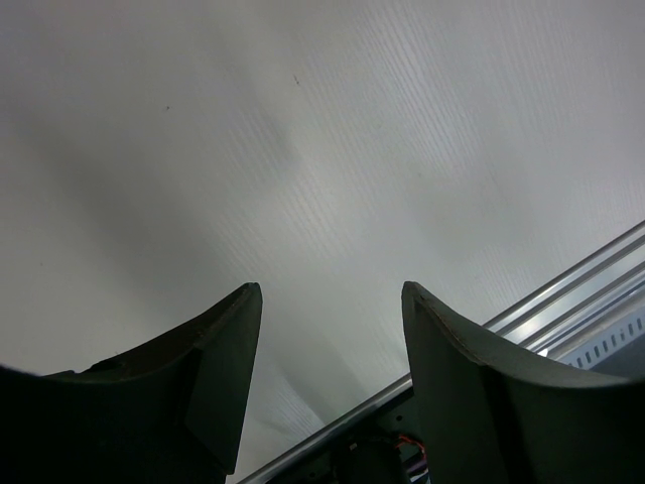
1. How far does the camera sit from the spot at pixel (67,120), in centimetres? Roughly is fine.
24 centimetres
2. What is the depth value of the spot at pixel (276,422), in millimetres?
359 millimetres
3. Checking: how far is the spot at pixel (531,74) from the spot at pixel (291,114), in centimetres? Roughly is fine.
19 centimetres
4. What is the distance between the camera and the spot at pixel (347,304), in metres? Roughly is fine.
0.33 metres
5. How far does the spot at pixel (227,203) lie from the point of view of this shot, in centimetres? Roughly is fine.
28 centimetres
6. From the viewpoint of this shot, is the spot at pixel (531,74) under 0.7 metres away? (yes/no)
yes
